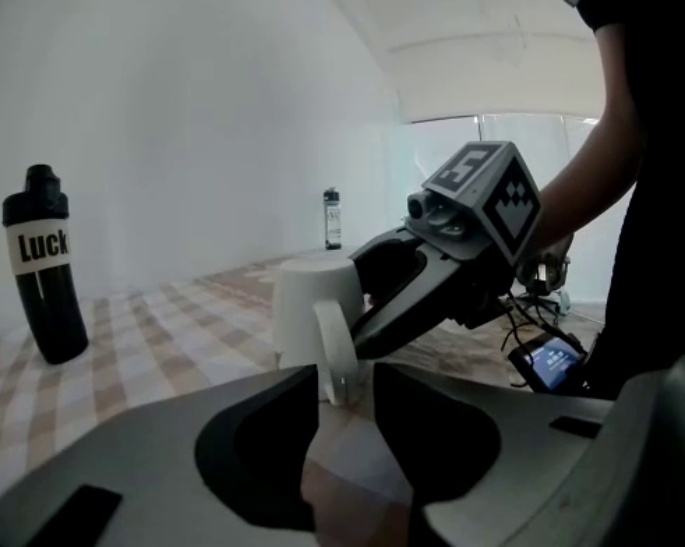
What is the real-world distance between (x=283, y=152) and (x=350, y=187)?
53.8cm

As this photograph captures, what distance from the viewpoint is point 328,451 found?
103 millimetres

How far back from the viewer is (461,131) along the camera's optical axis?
2.112 meters

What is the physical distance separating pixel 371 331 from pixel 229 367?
14.8 cm

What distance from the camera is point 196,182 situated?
1.519 ft

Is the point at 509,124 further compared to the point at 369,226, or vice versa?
the point at 509,124

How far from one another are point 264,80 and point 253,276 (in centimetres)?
70.4

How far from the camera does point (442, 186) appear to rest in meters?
0.147

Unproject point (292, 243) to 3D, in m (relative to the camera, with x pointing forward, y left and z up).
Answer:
(0.814, 0.199, 0.118)

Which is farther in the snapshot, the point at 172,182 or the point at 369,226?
the point at 369,226

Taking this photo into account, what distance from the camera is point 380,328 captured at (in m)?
0.124

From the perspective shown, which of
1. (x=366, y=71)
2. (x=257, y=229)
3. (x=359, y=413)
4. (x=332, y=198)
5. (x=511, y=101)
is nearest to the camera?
(x=359, y=413)

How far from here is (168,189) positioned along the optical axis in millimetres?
404

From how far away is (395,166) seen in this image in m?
1.862

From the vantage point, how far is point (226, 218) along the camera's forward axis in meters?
0.562

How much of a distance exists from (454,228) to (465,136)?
2999 millimetres

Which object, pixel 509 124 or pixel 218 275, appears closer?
pixel 218 275

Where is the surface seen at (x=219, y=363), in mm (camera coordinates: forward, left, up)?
(184, 121, -90)

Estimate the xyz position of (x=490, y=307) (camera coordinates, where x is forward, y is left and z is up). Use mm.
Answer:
(150, -120, -29)

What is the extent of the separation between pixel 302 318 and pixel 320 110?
3.561ft

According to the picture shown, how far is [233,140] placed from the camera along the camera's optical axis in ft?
1.735

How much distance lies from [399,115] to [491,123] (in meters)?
1.215

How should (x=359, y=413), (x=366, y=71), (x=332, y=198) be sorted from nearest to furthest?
(x=359, y=413), (x=332, y=198), (x=366, y=71)
